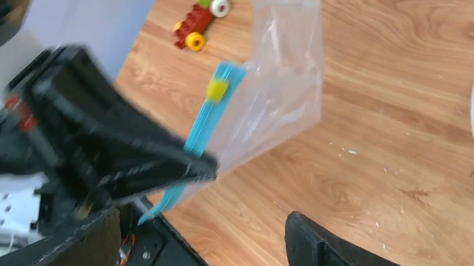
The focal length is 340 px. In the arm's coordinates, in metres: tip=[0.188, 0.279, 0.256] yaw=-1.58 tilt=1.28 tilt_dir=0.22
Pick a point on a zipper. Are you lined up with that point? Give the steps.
Zipper: at (203, 126)
Spot straight below the gripper: (360, 255)
Gap right in the image ≈ -0.026 m
Gap up in the image ≈ 0.065 m
Image right, in the arm's axes = (cos(yaw), sin(yaw)) = (cos(-1.58), sin(-1.58)) = (-0.009, -1.000)
Image up, in the arm's axes = (-sin(yaw), cos(yaw)) = (1.000, -0.009)
Move = gap right · image right + gap up · image up = -0.026 · (-0.009, -1.000) + 0.065 · (1.000, -0.009) = (0.065, 0.025) m
New position = tip + move = (0.188, 0.279) + (0.065, 0.025) = (0.253, 0.304) m
Length of the move = √(0.065² + 0.025²) = 0.070 m
Lined up (within 0.02 m)? 0.070 ≥ 0.02, so no
